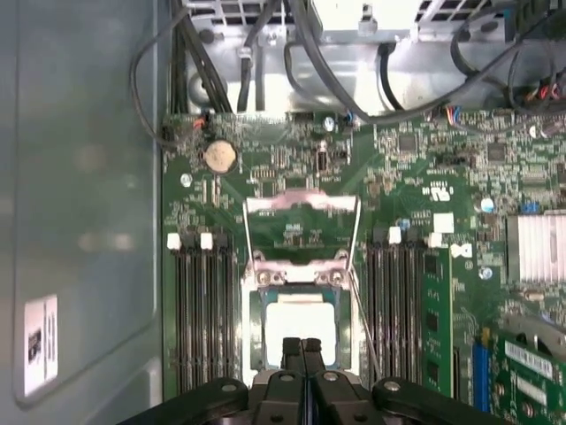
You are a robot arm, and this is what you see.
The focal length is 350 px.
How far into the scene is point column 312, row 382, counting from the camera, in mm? 113 millimeters from the camera.
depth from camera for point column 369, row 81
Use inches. It's roughly 9.6 inches from the lens.
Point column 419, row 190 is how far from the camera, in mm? About 229 millimeters from the camera.
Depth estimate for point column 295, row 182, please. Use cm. 23.0 centimeters, roughly.
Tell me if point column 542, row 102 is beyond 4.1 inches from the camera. yes
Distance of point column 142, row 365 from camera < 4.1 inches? no
